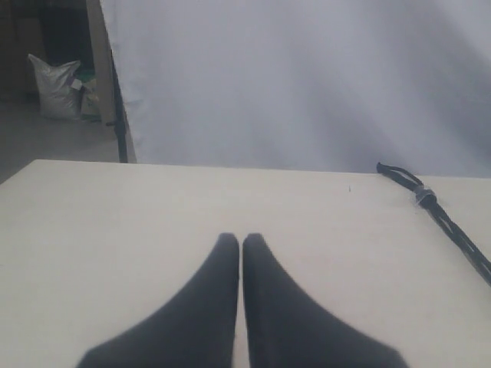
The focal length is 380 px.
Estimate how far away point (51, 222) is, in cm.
54.3
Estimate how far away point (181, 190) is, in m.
0.659
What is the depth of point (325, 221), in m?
0.568
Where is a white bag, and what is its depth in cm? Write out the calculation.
Position in the image: (60, 100)
Opposite edges: (54, 67), (54, 118)
Size in the image = 118 - 67 = 51 px
Actual size ≈ 41.5 cm
Depth = focal length × actual size / size in the image = 380 × 41.5 / 51 = 309.2 cm
